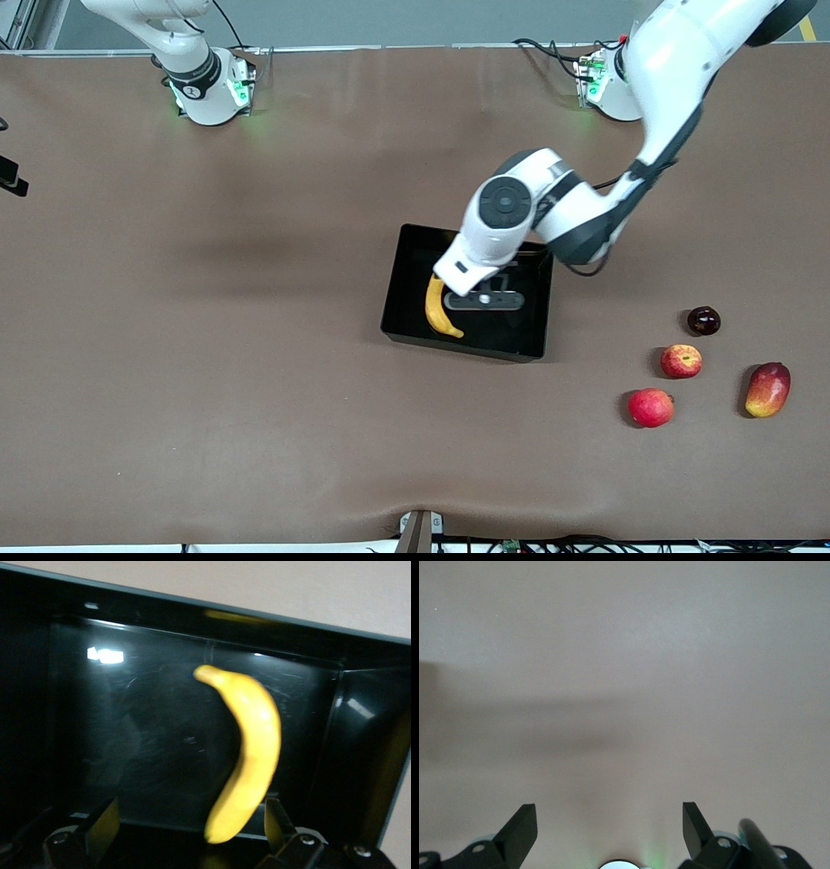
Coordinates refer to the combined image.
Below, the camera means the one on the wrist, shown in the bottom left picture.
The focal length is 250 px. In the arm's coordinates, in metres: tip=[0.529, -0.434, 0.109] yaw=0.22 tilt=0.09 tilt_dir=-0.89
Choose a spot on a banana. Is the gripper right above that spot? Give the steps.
Banana: at (252, 754)
Spot straight below the gripper: (194, 757)
Offset right in the image ≈ 0.055 m
Offset up in the image ≈ 0.014 m
Image right, in the arm's axes = (cos(yaw), sin(yaw)) = (cos(0.22), sin(0.22)) = (0.976, 0.218)
Image up, in the arm's axes = (-sin(yaw), cos(yaw)) = (-0.218, 0.976)
Move = offset right · image right + offset up · image up = 0.055 · (0.976, 0.218) + 0.014 · (-0.218, 0.976) = (0.051, 0.026) m
Target = tip + move = (0.529, -0.434) + (0.051, 0.026) = (0.580, -0.408) m
Distance to move = √(0.051² + 0.026²) = 0.057 m
Lined up (within 0.02 m)? 0.057 ≥ 0.02, so no
